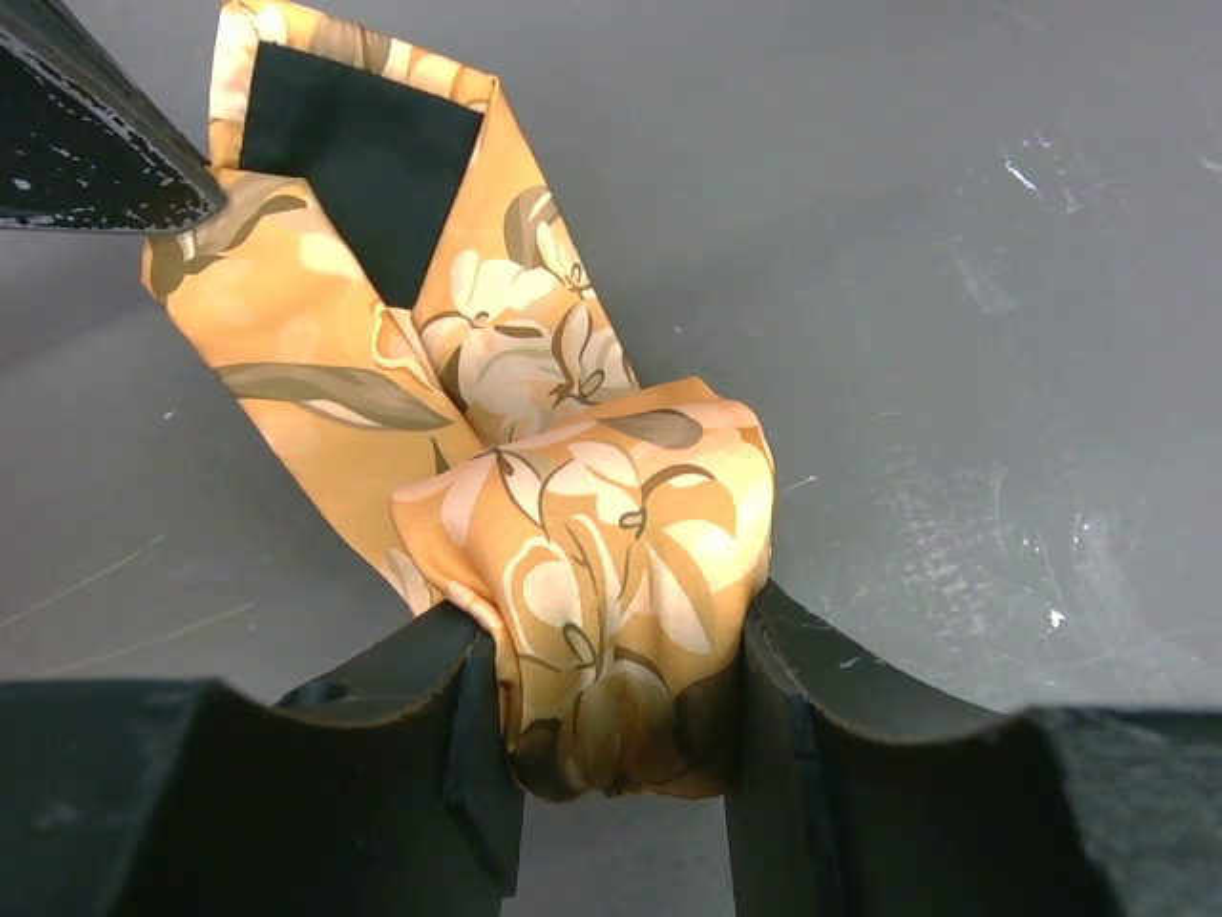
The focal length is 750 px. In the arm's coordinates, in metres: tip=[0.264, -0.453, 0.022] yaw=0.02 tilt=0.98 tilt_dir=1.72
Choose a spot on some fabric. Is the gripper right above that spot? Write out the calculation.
Fabric: at (388, 295)
Going straight down, the gripper lands at: (625, 555)
Offset right in the picture ~ -0.048 m
Offset up in the picture ~ 0.053 m
Picture right, in the arm's axes = (cos(yaw), sin(yaw)) = (cos(0.02), sin(0.02)) = (1.000, 0.020)
Picture up, in the arm's axes = (-sin(yaw), cos(yaw)) = (-0.020, 1.000)
Move = offset right * picture right + offset up * picture up = -0.048 * (1.000, 0.020) + 0.053 * (-0.020, 1.000) = (-0.049, 0.052) m
Goal = tip + move = (0.264, -0.453) + (-0.049, 0.052) = (0.215, -0.401) m
Distance to move = sqrt((-0.049)**2 + 0.052**2) = 0.071 m
Lined up (within 0.02 m)? 0.071 >= 0.02, so no
